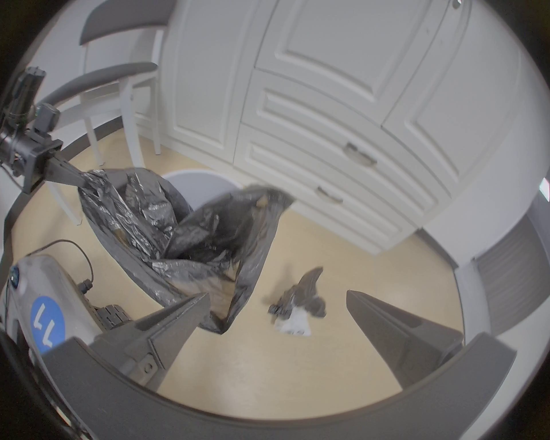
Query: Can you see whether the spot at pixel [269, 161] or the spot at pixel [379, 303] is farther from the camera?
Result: The spot at pixel [269, 161] is further.
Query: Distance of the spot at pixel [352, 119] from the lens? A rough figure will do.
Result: 13 inches from the camera.
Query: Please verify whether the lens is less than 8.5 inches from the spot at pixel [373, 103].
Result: Nope.
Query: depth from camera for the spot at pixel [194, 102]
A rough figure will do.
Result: 17 inches.
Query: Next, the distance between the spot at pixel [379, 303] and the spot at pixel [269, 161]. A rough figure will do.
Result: My estimate is 21 inches.
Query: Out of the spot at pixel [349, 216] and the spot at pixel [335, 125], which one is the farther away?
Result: the spot at pixel [349, 216]
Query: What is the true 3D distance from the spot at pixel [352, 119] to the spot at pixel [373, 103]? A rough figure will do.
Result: 3 inches
